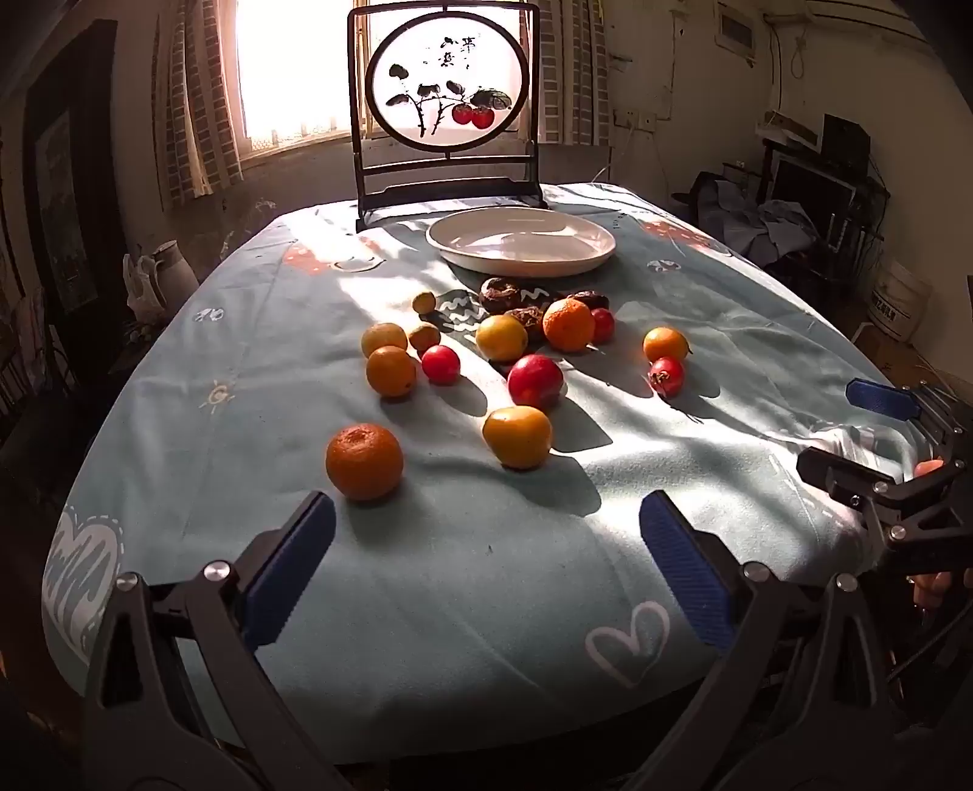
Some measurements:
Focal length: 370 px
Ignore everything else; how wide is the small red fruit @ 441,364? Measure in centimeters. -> 3.0 cm
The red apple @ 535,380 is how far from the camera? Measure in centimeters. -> 24.8 cm
